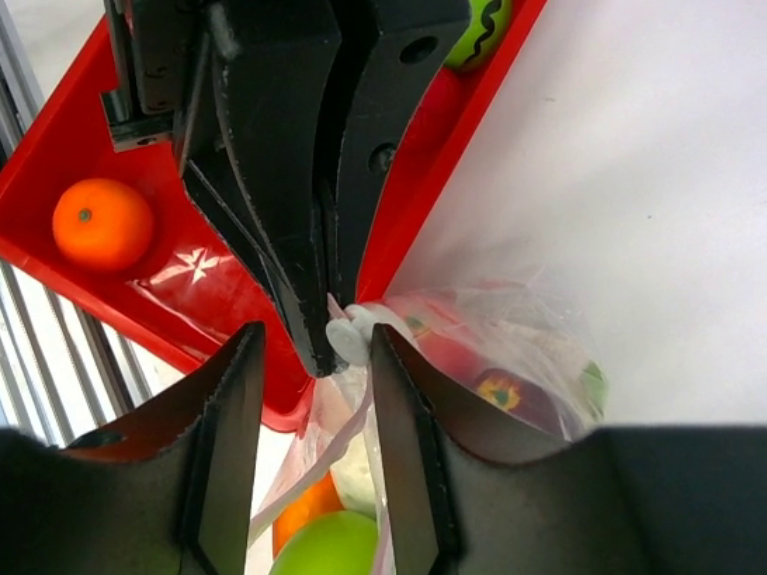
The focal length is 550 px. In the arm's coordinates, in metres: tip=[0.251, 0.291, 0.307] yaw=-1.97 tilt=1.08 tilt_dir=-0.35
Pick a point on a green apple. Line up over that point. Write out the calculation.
Green apple: at (328, 558)
Going straight down, the gripper lands at: (321, 336)
Error right in the image ≈ -0.007 m
Error up in the image ≈ -0.087 m
Image right, in the arm's axes = (cos(yaw), sin(yaw)) = (cos(-1.97), sin(-1.97)) = (-0.389, -0.921)
Image up, in the arm's axes = (-sin(yaw), cos(yaw)) = (0.921, -0.389)
Move = error right × image right + error up × image up = -0.007 × (-0.389, -0.921) + (-0.087) × (0.921, -0.389) = (-0.077, 0.040) m
New position = tip + move = (0.251, 0.291) + (-0.077, 0.040) = (0.174, 0.331) m
Distance to move = √((-0.077)² + 0.040²) = 0.087 m
Lined up before moving (within 0.02 m)? 0.087 ≥ 0.02, so no
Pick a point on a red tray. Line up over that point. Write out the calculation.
Red tray: at (191, 294)
Going straight down, the gripper lands at: (321, 336)
Error right in the image ≈ -0.134 m
Error up in the image ≈ 0.055 m
Image right, in the arm's axes = (cos(yaw), sin(yaw)) = (cos(-1.97), sin(-1.97)) = (-0.389, -0.921)
Image up, in the arm's axes = (-sin(yaw), cos(yaw)) = (0.921, -0.389)
Move = error right × image right + error up × image up = -0.134 × (-0.389, -0.921) + 0.055 × (0.921, -0.389) = (0.103, 0.102) m
New position = tip + move = (0.251, 0.291) + (0.103, 0.102) = (0.354, 0.393) m
Distance to move = √(0.103² + 0.102²) = 0.145 m
Lined up before moving (within 0.02 m)? 0.145 ≥ 0.02, so no
